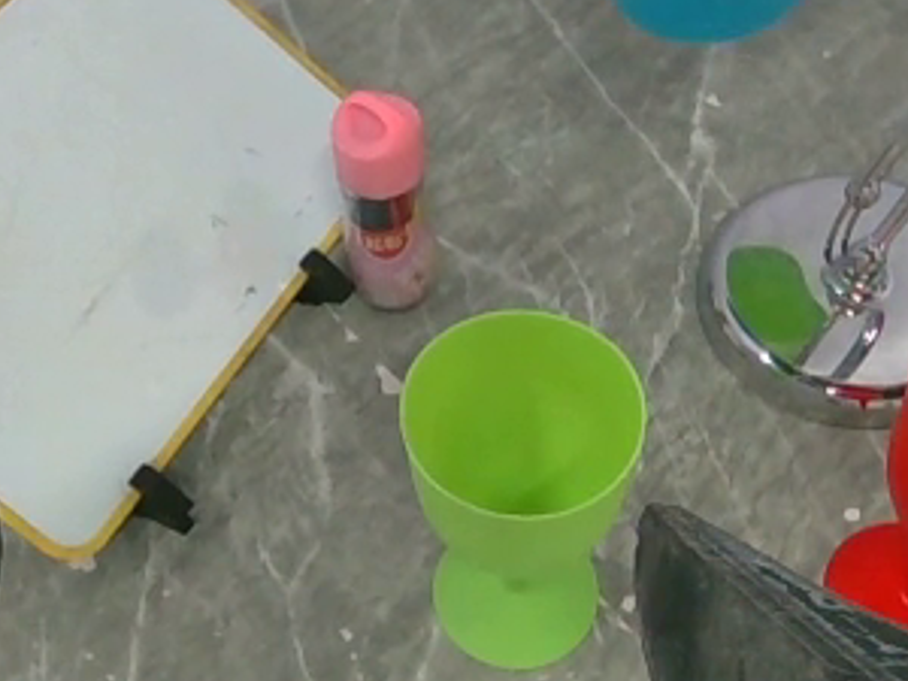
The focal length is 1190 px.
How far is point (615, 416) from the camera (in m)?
0.42
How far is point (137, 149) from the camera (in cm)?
60.5
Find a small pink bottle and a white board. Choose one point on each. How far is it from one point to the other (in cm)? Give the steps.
Small pink bottle: at (376, 125), depth: about 53.3 cm
White board: at (40, 261), depth: about 57.5 cm
Difference in the image plane: about 17.1 cm
Depth difference = 57.5 - 53.3 = 4.2 cm
Total distance = sqrt(difference in the image plane^2 + depth difference^2) = sqrt(17.1^2 + 4.2^2) = 17.6 cm
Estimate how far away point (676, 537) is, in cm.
13.2
